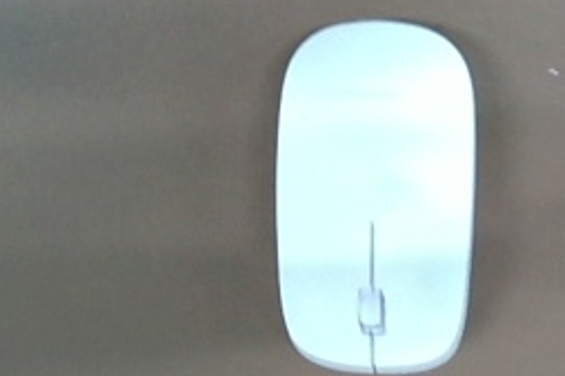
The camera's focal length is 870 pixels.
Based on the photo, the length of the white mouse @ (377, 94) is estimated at 111 mm.
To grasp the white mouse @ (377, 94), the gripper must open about 58 mm.
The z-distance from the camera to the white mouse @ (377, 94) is 251 mm.
